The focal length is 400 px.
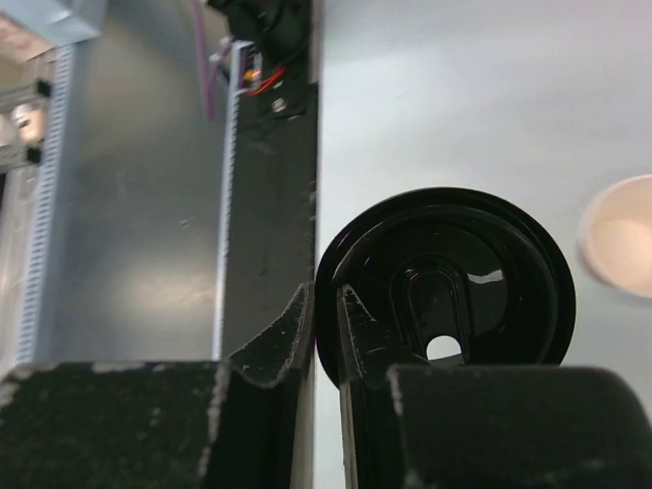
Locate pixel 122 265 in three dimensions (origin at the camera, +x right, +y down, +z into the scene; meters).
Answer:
(-0.300, 0.027, 0.572)

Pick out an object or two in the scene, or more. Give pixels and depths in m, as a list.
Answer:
- black rail [271,204]: 0.492 m
- cup [623,234]: 0.355 m

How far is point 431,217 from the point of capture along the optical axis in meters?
0.148

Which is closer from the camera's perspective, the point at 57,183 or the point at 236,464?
the point at 236,464

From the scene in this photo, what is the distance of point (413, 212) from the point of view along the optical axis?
0.146 meters

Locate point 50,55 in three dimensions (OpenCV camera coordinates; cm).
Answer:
(-51.5, -35.2, 72.5)

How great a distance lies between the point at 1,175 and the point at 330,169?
0.656 meters

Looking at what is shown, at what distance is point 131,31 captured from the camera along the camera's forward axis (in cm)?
65.1

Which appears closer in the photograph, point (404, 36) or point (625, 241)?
point (625, 241)

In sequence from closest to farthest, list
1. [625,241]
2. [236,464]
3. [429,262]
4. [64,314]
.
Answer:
1. [236,464]
2. [429,262]
3. [625,241]
4. [64,314]

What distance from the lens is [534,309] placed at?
0.480 ft

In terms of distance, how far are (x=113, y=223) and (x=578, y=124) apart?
1.998ft

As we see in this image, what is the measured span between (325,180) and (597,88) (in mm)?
291

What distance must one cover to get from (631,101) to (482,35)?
0.534ft

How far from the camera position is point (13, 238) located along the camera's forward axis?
0.680 m

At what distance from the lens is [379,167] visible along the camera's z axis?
452mm

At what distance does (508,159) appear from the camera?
40.2 cm

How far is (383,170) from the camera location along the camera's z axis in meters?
0.449
